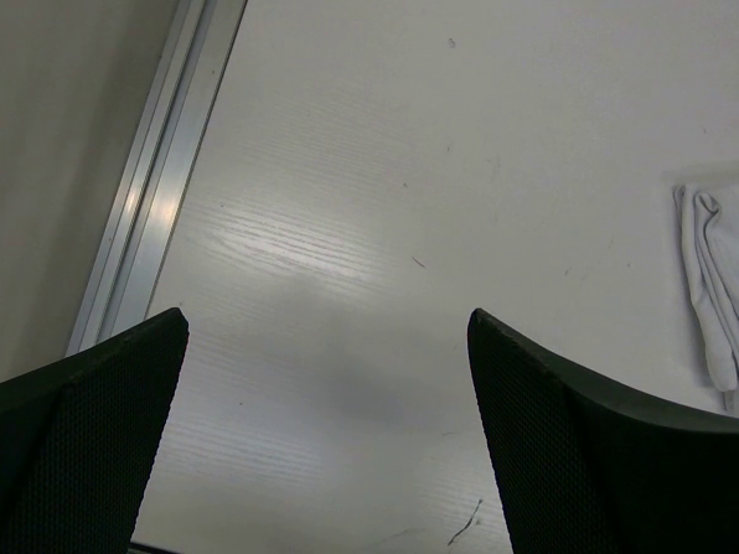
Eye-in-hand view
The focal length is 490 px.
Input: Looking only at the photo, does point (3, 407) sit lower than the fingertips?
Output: yes
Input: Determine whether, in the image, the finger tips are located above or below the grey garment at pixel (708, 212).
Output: below
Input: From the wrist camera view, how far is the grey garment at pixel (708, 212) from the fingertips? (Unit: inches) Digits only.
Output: 14.4
